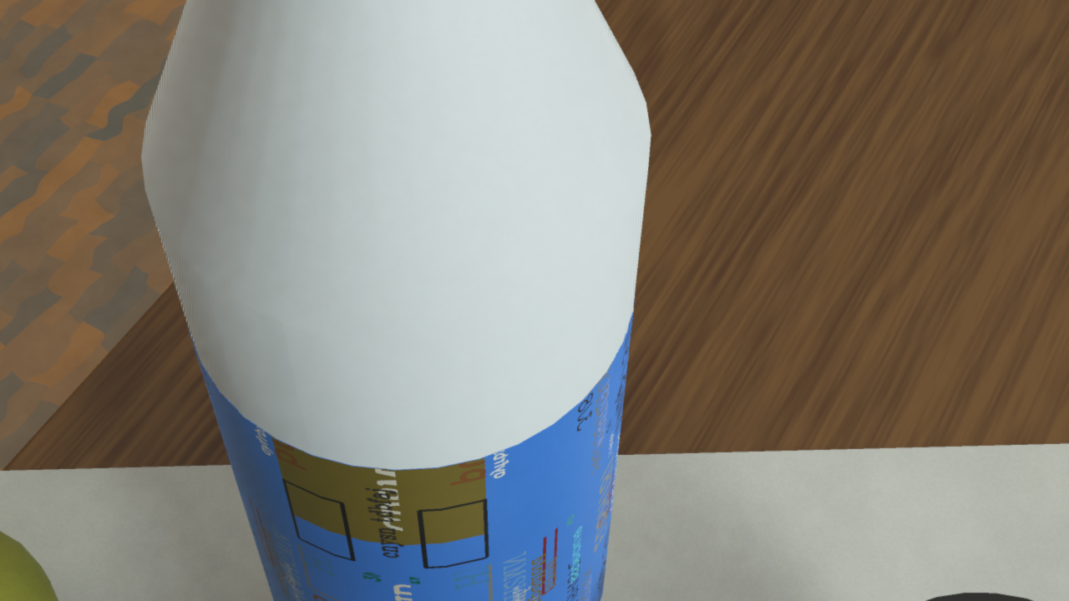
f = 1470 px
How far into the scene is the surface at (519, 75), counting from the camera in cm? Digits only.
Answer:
18.7
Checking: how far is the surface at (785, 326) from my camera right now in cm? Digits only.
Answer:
42.9
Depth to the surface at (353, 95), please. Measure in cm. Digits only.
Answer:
18.1
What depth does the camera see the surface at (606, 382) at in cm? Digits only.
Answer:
24.2
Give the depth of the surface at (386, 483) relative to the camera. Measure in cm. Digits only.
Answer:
23.1
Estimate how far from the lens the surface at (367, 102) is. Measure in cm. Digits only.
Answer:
18.1
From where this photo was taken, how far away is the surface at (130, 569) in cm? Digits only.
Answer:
38.1
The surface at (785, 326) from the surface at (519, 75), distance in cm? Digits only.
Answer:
25.5
